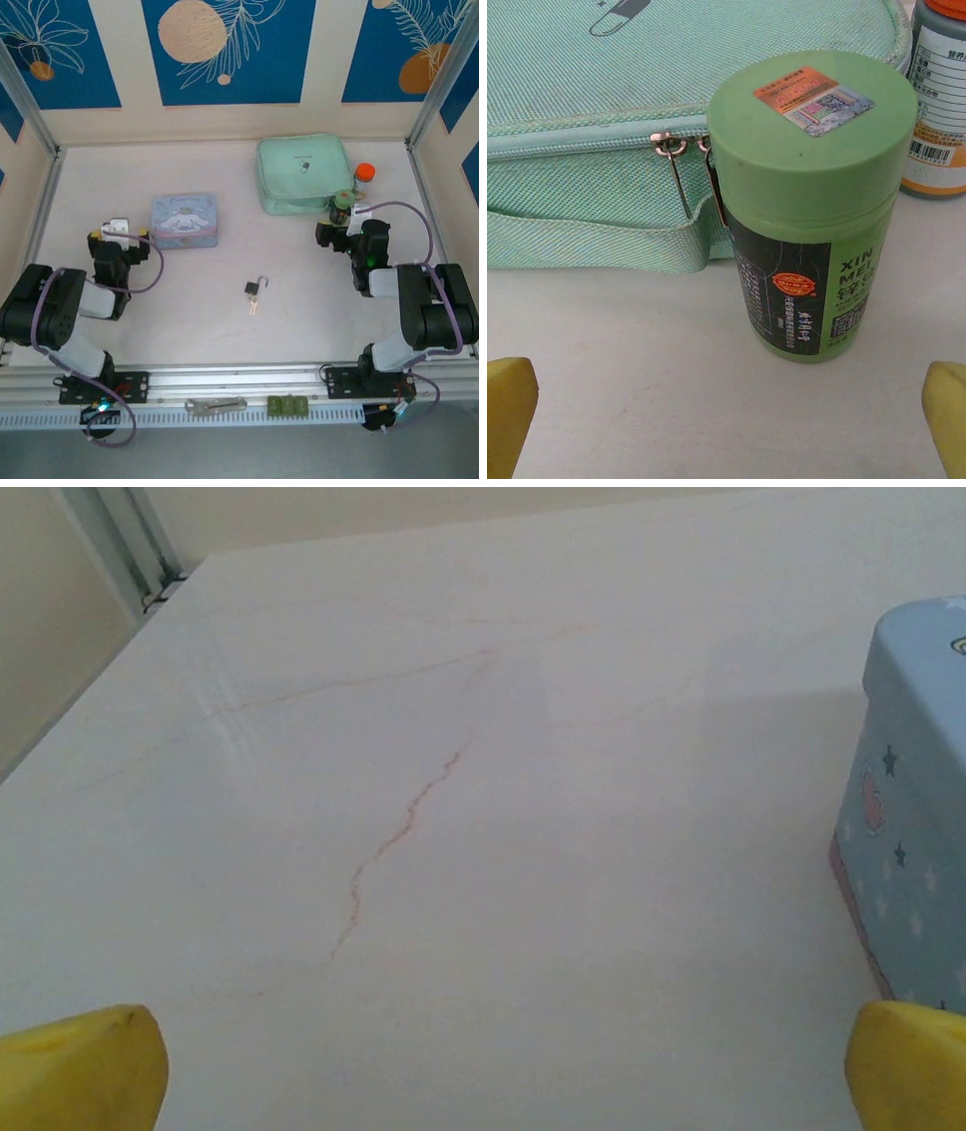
<question>What's the fingertip-to-target distance if the target is the pale blue tin at [960, 842] (inches)? Roughly is fine.</question>
<answer>It measures 4 inches.</answer>
